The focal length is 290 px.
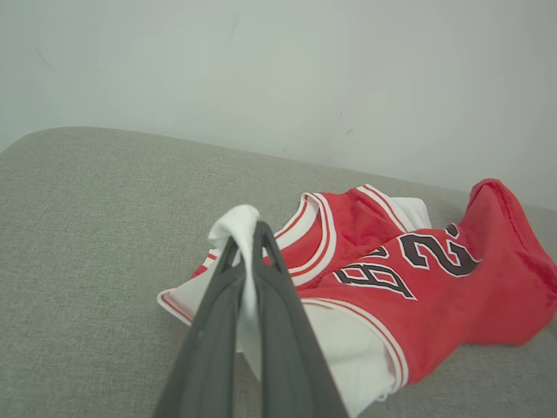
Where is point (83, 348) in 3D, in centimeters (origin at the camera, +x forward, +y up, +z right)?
(16.0, -8.6, -11.8)

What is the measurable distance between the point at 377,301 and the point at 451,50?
509mm

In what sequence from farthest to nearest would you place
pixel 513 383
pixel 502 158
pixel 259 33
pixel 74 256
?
1. pixel 502 158
2. pixel 259 33
3. pixel 513 383
4. pixel 74 256

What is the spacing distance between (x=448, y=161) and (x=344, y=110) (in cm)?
28.4

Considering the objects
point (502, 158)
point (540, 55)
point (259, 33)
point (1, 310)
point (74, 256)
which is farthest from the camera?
point (502, 158)

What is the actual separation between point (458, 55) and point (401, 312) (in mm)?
512

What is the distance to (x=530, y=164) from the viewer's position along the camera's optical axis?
0.693 m

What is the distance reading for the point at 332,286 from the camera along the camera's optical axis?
0.697 ft

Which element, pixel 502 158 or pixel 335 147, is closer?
pixel 335 147

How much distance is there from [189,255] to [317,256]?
0.111m

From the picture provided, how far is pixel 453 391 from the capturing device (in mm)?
211

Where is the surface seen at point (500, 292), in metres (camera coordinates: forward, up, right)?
(0.252, -0.069, 0.183)

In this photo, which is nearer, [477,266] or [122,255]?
[122,255]

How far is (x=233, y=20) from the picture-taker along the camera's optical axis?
0.429 m

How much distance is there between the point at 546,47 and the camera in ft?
1.727

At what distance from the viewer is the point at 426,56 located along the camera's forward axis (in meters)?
0.508

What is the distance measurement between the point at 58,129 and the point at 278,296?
0.419m

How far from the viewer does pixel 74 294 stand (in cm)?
18.0

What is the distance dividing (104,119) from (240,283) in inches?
22.00

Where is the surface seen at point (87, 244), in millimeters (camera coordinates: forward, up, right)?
(210, -28, -152)

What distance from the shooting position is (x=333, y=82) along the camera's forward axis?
1.687 feet

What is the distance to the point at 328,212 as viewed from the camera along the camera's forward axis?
299mm

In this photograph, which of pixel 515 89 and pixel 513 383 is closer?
pixel 513 383
